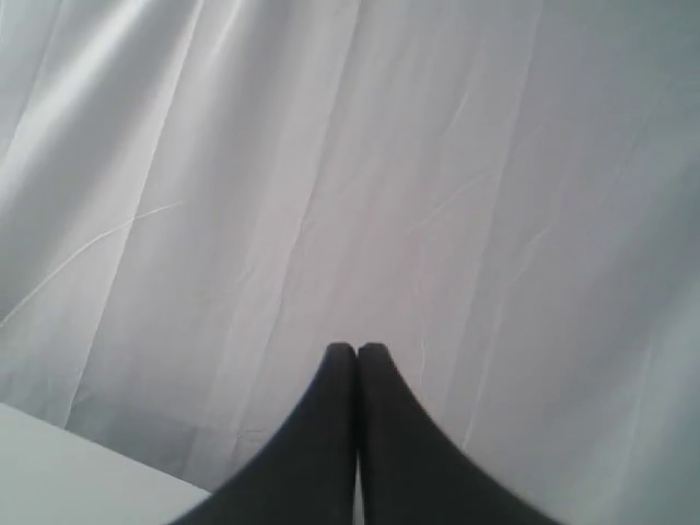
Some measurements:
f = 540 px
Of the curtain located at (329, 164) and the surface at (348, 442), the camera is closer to the surface at (348, 442).
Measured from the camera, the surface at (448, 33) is 32 inches away.
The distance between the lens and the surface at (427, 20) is 32 inches.
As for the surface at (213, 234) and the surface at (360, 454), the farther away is the surface at (213, 234).
